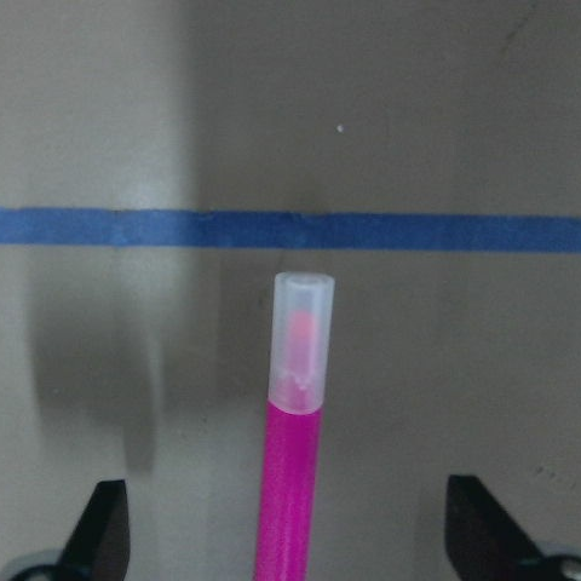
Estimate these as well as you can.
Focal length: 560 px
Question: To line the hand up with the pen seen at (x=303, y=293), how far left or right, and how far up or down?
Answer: 4 mm to the right / 58 mm up.

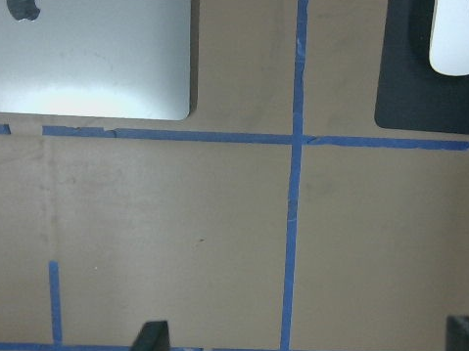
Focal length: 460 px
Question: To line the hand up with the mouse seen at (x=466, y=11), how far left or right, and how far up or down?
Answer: 164 mm to the right / 169 mm up.

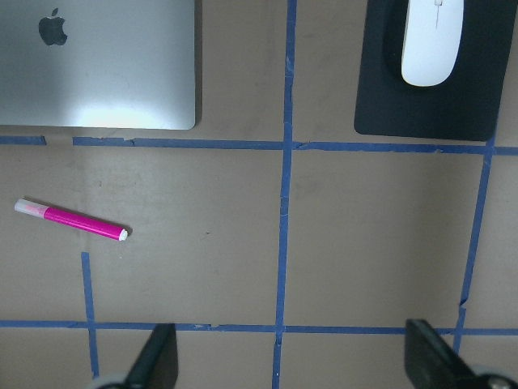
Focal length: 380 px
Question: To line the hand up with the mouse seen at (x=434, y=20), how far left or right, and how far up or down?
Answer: 167 mm to the right / 211 mm up.

